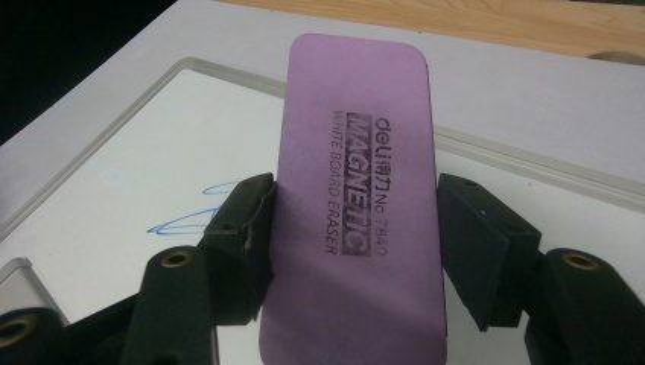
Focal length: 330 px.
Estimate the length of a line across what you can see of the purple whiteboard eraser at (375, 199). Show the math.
Physical size: about 4.4 cm
Edge pixels: (277, 199), (435, 199)
Size in pixels = 435 - 277 = 158 px
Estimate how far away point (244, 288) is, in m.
0.07
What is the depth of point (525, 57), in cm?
25.8
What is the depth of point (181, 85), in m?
0.35
